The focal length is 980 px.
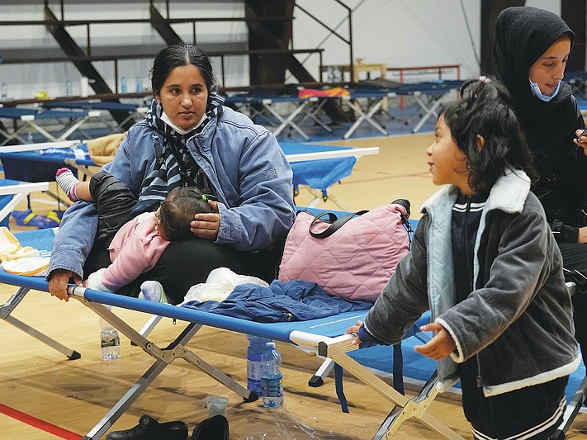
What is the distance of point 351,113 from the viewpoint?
40.3 feet

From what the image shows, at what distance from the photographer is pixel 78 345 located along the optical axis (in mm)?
3619

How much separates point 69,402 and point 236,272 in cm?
73

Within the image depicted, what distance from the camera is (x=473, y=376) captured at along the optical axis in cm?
180

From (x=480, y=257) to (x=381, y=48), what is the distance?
43.8 ft

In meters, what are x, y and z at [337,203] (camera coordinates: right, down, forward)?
(0.24, -0.09, 5.43)

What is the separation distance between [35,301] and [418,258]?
285cm

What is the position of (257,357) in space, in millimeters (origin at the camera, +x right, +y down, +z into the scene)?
(-111, 419, 2988)

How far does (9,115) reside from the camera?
8620 mm

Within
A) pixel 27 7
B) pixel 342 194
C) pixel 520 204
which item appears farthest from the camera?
pixel 27 7

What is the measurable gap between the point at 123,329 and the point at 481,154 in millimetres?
1355

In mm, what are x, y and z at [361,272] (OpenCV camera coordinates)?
(171, 133, 2465)

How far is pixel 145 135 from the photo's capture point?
2.97 meters

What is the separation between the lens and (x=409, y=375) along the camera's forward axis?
3.15 metres

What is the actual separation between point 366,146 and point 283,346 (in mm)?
6955

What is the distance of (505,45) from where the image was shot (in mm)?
2534

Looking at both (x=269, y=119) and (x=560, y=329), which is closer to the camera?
(x=560, y=329)

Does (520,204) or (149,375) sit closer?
(520,204)

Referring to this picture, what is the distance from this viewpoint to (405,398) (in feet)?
7.29

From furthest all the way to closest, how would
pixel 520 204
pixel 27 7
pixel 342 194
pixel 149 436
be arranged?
pixel 27 7 → pixel 342 194 → pixel 149 436 → pixel 520 204

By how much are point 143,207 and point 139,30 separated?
9.94 metres

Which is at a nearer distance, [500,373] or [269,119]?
[500,373]

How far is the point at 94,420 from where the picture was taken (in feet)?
9.29
